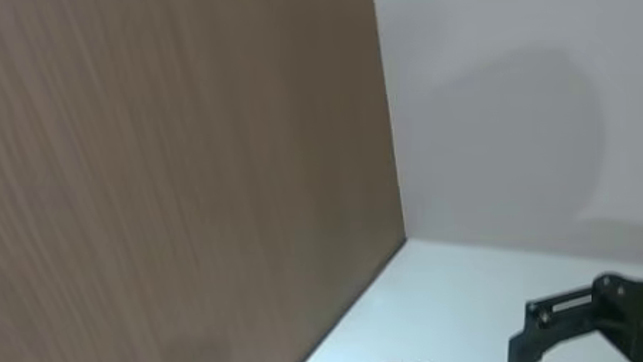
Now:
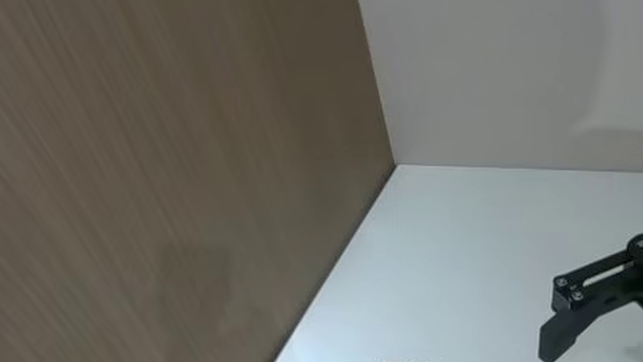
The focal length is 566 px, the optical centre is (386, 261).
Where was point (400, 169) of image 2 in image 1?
[410, 244]
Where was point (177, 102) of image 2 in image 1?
[216, 148]
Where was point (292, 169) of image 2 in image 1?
[309, 225]
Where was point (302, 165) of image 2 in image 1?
[318, 223]
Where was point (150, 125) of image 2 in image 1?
[190, 163]
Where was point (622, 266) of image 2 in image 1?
[587, 298]
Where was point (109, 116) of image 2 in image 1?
[157, 150]
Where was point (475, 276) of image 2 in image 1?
[470, 342]
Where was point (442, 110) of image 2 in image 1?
[452, 192]
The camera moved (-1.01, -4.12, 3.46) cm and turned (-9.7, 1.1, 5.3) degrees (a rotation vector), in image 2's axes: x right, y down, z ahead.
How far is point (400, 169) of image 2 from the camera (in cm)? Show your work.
Same point in image 1: (410, 244)
Lens distortion: small
Without the rotation = (410, 244) rotated by (9.7, -1.1, -5.3) degrees = (393, 145)
Disparity in y = 145 - 169 = -24 px
Pixels from centre = 145 - 261 = -116 px
Depth = (focal length * move down - pixels from centre * move ahead) / disparity = (566 * (-4.12) - (-116) * 3.46) / (-24) = (-2331.92 - (-401.36)) / (-24) = -1930.56 / (-24) = 80.4 cm
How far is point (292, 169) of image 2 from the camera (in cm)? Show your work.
Same point in image 1: (309, 225)
Lens distortion: small
Without the rotation = (309, 225) rotated by (9.7, -1.1, -5.3) degrees = (288, 135)
Disparity in y = 135 - 169 = -34 px
Pixels from centre = 135 - 261 = -126 px
Depth = (focal length * move down - pixels from centre * move ahead) / disparity = (566 * (-4.12) - (-126) * 3.46) / (-34) = (-2331.92 - (-435.96)) / (-34) = -1895.96 / (-34) = 55.8 cm
